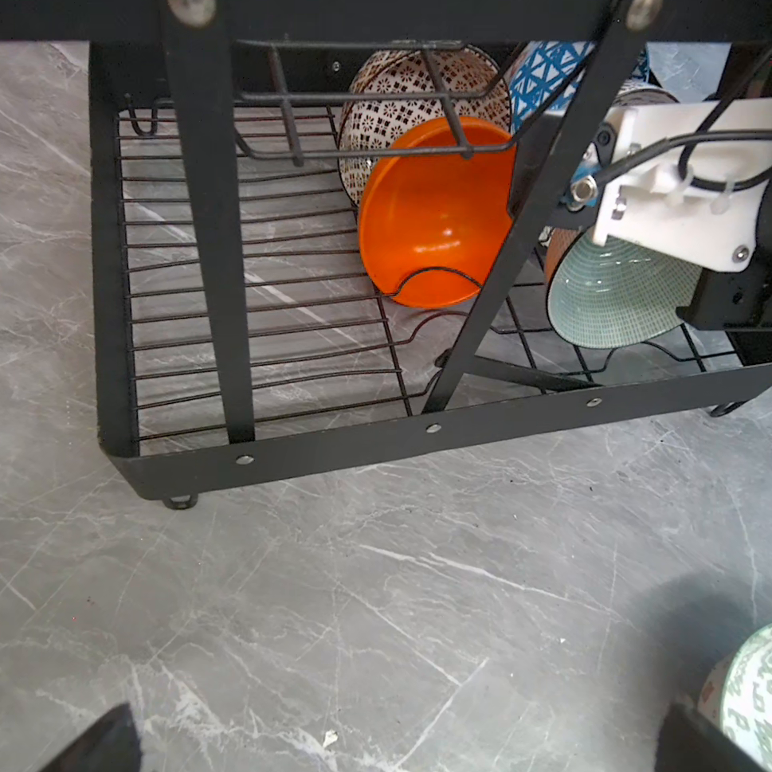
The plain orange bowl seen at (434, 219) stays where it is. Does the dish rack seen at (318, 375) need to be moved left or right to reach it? right
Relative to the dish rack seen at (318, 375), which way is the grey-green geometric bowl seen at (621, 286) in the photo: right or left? right
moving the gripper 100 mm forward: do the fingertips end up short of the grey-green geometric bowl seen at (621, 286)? yes
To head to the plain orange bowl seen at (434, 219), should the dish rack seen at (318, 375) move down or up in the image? up
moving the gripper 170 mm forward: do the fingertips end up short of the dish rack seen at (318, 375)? yes
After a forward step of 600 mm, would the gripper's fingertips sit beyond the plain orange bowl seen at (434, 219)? yes
